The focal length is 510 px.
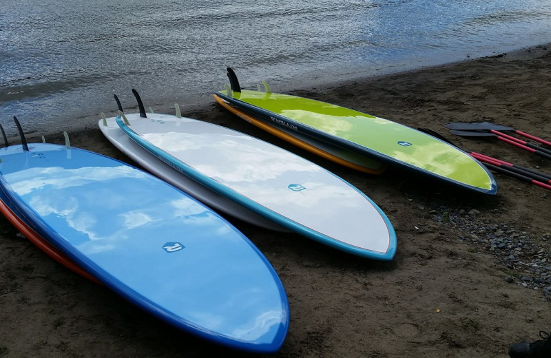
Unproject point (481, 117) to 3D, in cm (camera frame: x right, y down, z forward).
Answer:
(234, -70, 578)

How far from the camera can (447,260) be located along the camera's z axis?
338cm

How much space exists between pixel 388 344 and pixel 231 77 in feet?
12.9

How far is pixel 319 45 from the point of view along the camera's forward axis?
9.54 meters

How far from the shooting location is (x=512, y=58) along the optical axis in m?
8.59

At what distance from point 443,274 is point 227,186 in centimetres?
165

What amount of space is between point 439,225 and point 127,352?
240 centimetres

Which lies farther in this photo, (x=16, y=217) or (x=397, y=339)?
(x=16, y=217)

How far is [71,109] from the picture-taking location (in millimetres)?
6539

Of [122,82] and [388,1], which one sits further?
[388,1]

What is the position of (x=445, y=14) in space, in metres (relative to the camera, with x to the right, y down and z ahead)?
(4.14, -4.02, 12.42)

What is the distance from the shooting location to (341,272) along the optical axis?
329 cm

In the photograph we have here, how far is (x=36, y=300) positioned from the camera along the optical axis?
3010 mm

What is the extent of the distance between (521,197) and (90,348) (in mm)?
3406

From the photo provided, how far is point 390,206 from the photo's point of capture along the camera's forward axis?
4137mm

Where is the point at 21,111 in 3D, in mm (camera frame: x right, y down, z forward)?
(-3195, -845, 6410)

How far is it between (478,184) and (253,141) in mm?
1942

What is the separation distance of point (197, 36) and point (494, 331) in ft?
26.6

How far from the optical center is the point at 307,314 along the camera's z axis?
290 centimetres

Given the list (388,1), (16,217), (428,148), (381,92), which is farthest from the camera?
(388,1)

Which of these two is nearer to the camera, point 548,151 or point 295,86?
point 548,151

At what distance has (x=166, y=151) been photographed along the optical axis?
4.35m

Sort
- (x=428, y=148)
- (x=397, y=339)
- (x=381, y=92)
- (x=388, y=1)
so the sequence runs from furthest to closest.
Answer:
(x=388, y=1)
(x=381, y=92)
(x=428, y=148)
(x=397, y=339)
